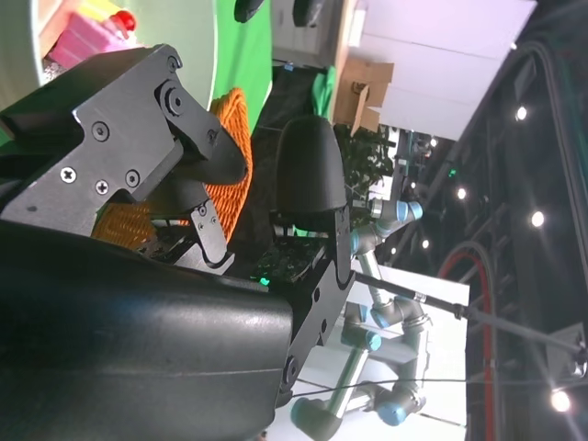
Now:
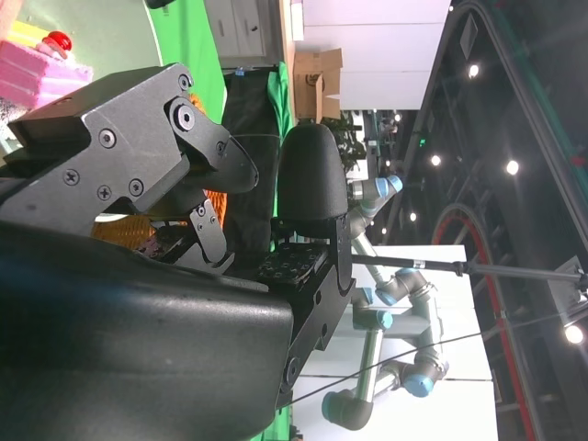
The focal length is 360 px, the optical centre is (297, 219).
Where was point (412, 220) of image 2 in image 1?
[424, 246]
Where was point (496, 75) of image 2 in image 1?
[543, 124]
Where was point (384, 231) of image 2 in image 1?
[393, 251]
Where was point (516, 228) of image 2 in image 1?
[527, 281]
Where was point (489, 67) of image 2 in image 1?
[538, 114]
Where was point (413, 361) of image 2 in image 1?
[391, 388]
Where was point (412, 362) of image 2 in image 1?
[389, 389]
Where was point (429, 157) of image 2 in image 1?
[456, 189]
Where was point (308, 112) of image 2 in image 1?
[346, 119]
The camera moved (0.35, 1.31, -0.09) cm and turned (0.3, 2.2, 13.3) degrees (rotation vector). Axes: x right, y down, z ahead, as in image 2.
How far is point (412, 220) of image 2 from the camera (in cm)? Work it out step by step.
In image 1: (424, 246)
Lens distortion: small
Corrected for the turn = (424, 246) rotated by (-0.3, -2.2, -13.3) degrees = (412, 220)
Disparity in x = 412 - 412 = 0 px, too small to triangulate
Depth ≈ 503.1 cm
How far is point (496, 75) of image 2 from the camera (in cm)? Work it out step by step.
In image 1: (543, 124)
Lens distortion: small
Corrected for the turn = (543, 124) rotated by (-0.3, -2.2, -13.3) degrees = (496, 77)
Disparity in y = 77 - 75 = 2 px, too small to triangulate
Depth ≈ 338.6 cm
